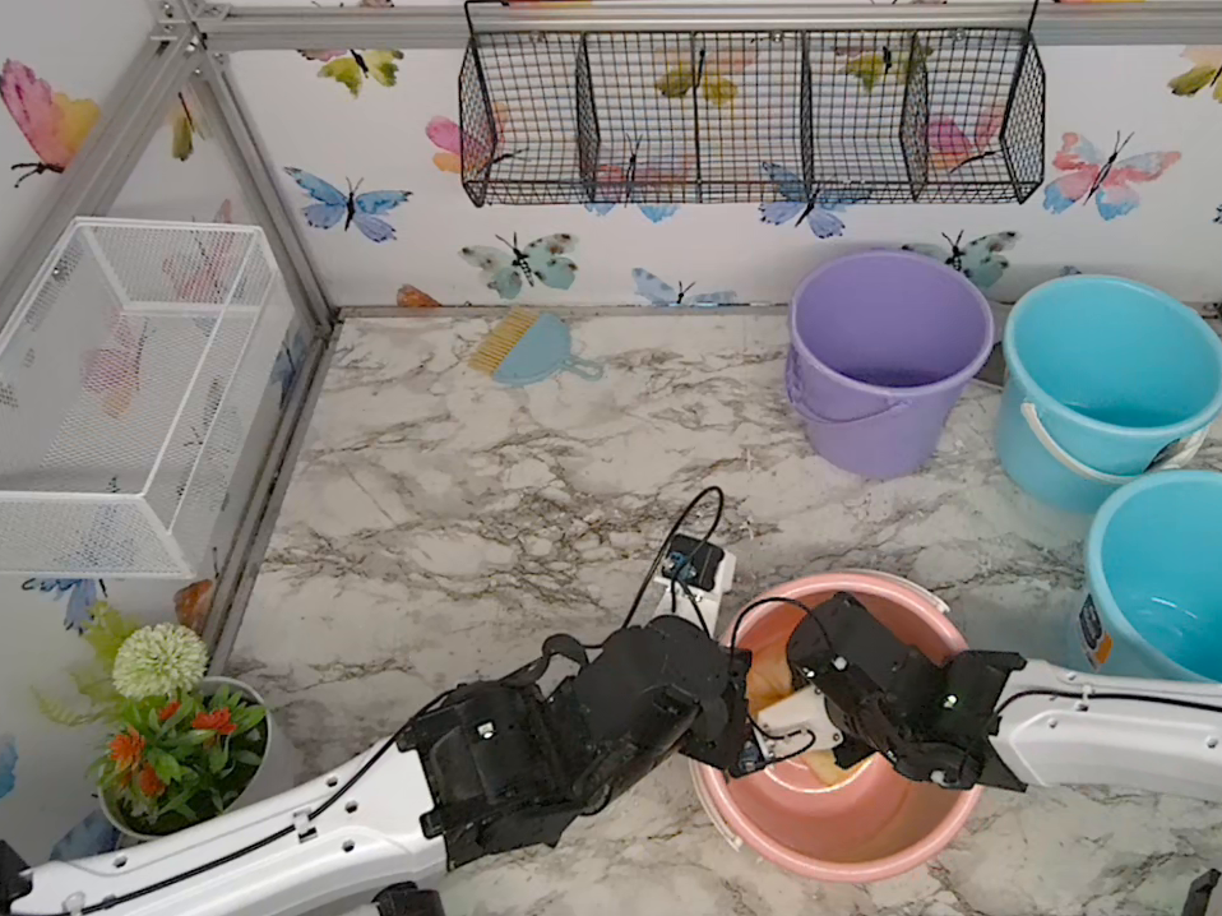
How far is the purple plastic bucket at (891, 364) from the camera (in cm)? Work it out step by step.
Physical size ≈ 25.7 cm
Edge pixels: (884, 479), (898, 248)
Size in the image = sqrt((898 - 884)^2 + (479 - 248)^2) = 231 px
Focal length ≈ 960 px
Distance from the camera = focal length * physical size / size in the image = 960 * 25.7 / 231 = 106.8 cm
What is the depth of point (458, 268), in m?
1.220
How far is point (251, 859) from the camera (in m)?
0.454
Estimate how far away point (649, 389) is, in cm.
116.0
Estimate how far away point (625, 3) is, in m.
0.950
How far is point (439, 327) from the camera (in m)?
1.231
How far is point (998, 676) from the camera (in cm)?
61.9
